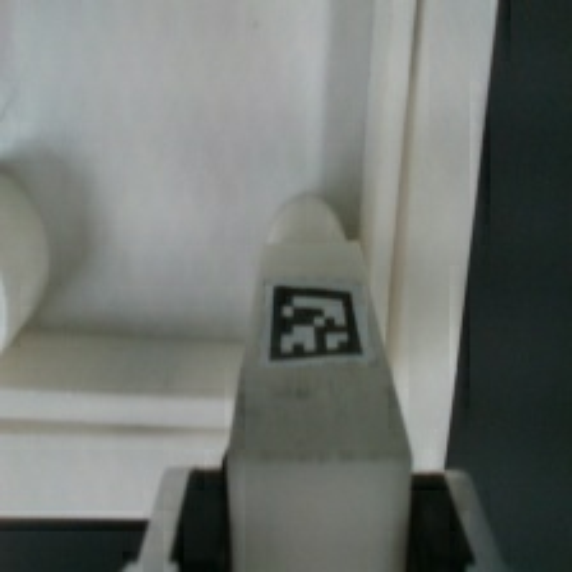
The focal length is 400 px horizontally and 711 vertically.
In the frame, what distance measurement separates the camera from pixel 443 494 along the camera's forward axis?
0.078 m

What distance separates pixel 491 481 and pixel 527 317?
0.150 feet

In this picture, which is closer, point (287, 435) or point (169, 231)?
point (287, 435)

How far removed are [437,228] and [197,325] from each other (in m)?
0.090

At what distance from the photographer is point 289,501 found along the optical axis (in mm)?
67

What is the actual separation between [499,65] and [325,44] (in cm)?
6.2

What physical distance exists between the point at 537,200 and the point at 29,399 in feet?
0.606

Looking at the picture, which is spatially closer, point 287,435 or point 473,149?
point 287,435

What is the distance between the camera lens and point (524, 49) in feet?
0.466

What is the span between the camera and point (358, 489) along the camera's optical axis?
0.220ft

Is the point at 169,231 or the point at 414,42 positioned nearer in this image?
the point at 414,42

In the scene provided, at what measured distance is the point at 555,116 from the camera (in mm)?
147

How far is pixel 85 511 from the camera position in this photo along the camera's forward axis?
0.142 m

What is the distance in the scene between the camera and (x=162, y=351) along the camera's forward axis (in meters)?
0.152

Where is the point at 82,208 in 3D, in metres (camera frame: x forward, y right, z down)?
(0.147, -0.075, -0.015)

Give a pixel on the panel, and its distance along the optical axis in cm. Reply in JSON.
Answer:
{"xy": [154, 231], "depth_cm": 15.0}

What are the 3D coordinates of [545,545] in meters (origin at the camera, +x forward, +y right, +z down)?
(0.190, 0.120, 0.070)

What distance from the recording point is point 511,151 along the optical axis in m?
0.150

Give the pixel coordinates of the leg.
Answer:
(317, 358)
